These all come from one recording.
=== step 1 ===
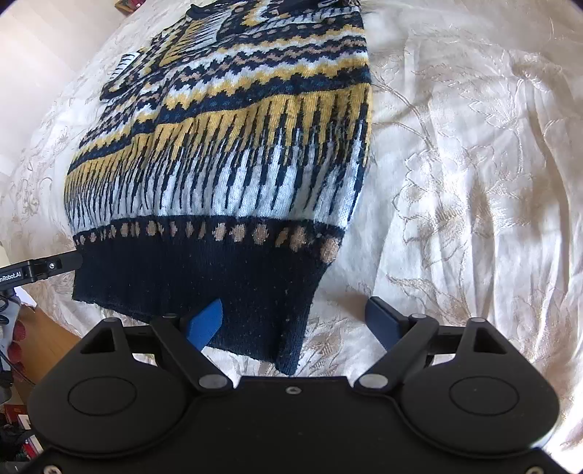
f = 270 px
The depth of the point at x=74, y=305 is 0.25 m.
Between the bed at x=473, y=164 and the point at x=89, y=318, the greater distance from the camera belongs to the point at x=89, y=318.
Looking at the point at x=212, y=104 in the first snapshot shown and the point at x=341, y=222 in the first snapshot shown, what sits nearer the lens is the point at x=341, y=222 in the first snapshot shown.
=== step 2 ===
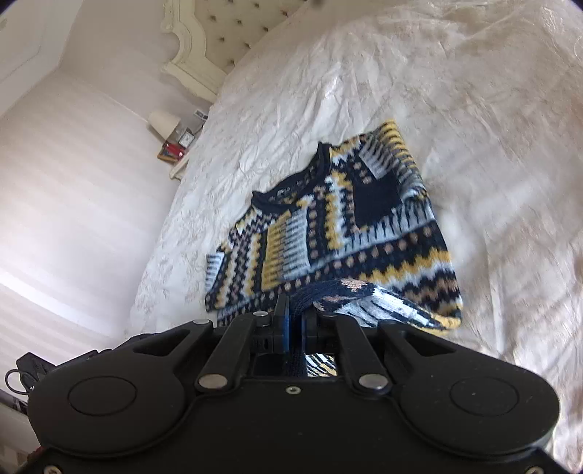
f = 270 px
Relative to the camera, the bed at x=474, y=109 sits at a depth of 0.26 m.
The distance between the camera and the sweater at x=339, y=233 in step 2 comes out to 0.34 m.
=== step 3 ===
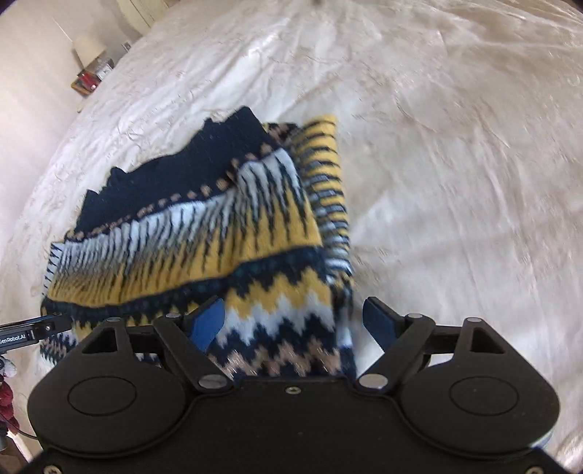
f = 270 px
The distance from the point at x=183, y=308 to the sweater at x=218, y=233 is 0.06 m.
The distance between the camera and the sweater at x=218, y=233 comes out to 0.20 m.
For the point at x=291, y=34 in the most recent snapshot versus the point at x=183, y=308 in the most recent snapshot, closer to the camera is the point at x=183, y=308 in the most recent snapshot.
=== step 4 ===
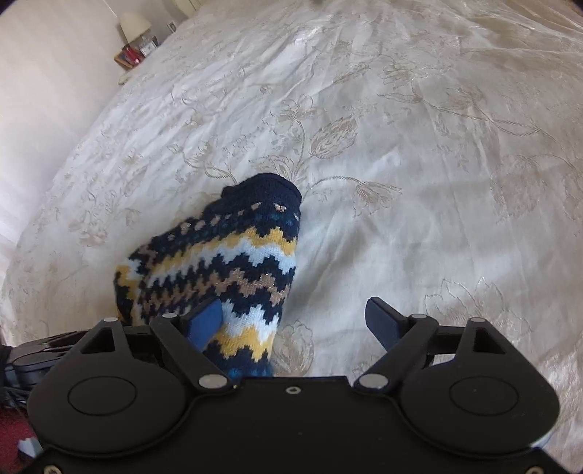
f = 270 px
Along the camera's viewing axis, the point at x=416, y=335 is 0.08 m out.
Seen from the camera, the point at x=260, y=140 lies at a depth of 0.31 m.
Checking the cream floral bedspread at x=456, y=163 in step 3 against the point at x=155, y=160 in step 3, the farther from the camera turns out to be the point at x=155, y=160 in step 3.
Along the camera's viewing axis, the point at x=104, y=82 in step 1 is 0.39 m out.
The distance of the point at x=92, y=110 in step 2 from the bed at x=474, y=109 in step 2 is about 2.29 m.
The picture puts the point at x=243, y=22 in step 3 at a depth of 0.49 m.
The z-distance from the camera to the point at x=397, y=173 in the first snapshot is 0.14 m.
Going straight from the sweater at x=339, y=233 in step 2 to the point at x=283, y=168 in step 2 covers 0.26 m.
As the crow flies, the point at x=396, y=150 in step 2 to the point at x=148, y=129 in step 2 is 2.16 m.
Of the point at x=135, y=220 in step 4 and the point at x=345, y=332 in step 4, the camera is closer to the point at x=345, y=332 in step 4.
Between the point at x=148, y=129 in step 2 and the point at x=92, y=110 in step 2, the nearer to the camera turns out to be the point at x=92, y=110 in step 2.
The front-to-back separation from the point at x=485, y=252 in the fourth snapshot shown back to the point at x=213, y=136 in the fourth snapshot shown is 0.19 m.
